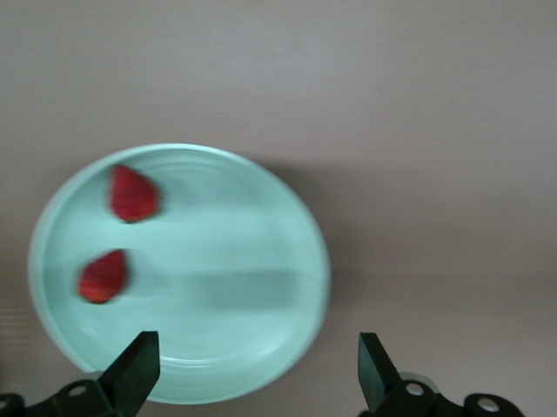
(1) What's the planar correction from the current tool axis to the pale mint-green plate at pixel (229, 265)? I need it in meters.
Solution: Left 0.029 m, up 0.015 m
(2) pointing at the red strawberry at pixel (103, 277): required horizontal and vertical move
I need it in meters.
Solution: Left 0.109 m, up 0.013 m
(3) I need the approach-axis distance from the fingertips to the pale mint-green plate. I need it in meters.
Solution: About 0.090 m
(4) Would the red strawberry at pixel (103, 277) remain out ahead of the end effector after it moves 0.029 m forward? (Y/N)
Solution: Y
